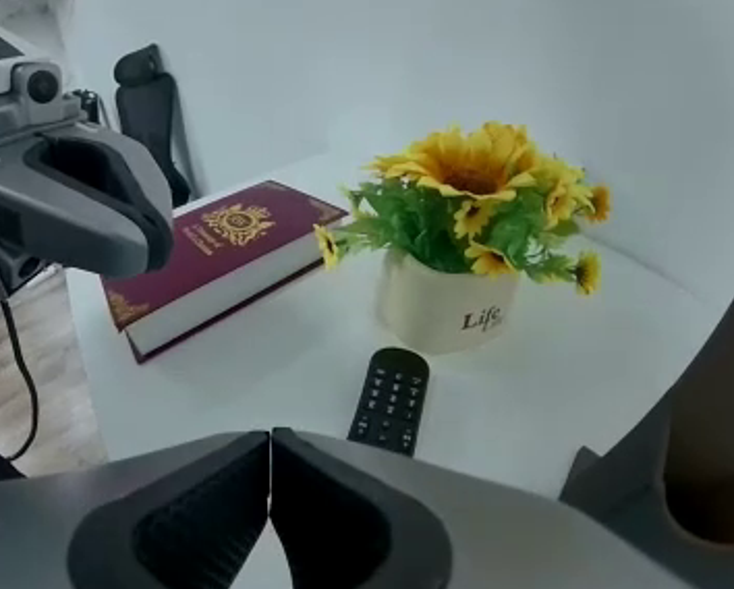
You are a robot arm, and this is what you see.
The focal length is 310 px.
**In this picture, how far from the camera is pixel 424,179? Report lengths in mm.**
193

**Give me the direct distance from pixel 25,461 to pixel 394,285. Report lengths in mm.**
1415

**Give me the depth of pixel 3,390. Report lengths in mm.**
779

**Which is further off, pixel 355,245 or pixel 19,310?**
pixel 19,310

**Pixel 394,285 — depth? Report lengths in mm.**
274

